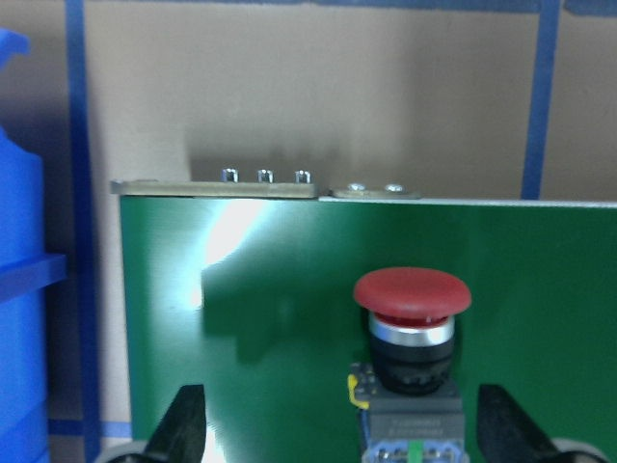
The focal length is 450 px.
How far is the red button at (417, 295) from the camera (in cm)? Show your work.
Real size ≈ 4.5 cm
Endpoints: (354, 295), (470, 295)
Size in pixels = 470 − 354 = 116 px
Depth = focal length × real size / size in pixels = 450 × 4.5 / 116 = 17.5 cm
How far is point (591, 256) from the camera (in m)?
0.176
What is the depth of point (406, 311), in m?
0.163
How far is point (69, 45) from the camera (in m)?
0.232
